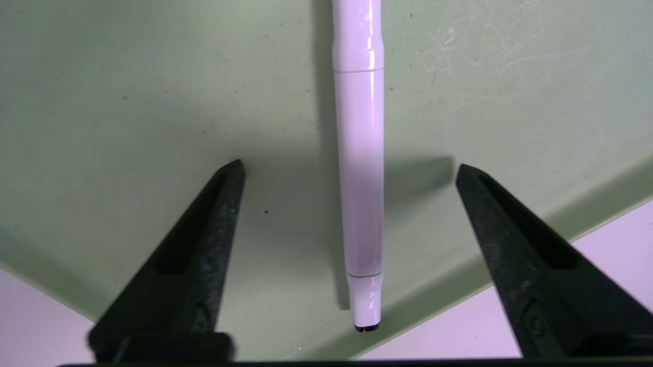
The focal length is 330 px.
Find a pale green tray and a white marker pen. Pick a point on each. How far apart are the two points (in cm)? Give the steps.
Pale green tray: at (157, 88), depth ≈ 11.3 cm
White marker pen: at (361, 245), depth ≈ 12.8 cm
Gap across the image ≈ 9.2 cm
Depth gap = 12.8 - 11.3 = 1.5 cm
Total distance = sqrt(gap across the image^2 + depth gap^2) = sqrt(9.2^2 + 1.5^2) = 9.3 cm
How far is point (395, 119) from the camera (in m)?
0.122
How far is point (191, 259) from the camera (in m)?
0.080
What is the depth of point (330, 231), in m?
0.143
